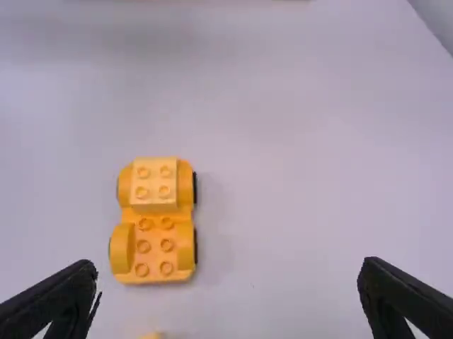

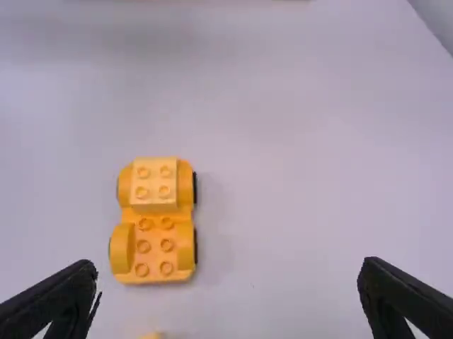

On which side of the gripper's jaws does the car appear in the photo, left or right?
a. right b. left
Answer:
b
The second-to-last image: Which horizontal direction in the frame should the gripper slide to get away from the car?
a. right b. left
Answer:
a
